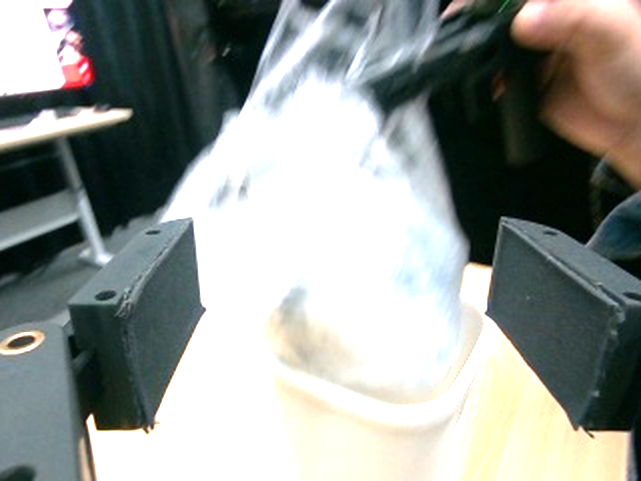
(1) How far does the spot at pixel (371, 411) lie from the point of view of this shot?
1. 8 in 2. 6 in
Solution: 1. 8 in
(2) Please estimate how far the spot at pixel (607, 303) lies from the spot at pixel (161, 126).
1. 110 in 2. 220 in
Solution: 1. 110 in
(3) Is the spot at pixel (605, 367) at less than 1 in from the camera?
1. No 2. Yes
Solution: 1. No
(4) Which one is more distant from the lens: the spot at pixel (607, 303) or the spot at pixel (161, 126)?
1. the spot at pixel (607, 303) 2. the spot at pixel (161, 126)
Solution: 2. the spot at pixel (161, 126)
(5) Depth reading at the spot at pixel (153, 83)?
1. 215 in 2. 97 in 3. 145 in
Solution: 2. 97 in
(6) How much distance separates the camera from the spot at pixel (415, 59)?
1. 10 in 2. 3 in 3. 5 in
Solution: 1. 10 in
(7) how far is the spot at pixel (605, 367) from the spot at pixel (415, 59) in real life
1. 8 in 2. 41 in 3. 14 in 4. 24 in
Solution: 1. 8 in
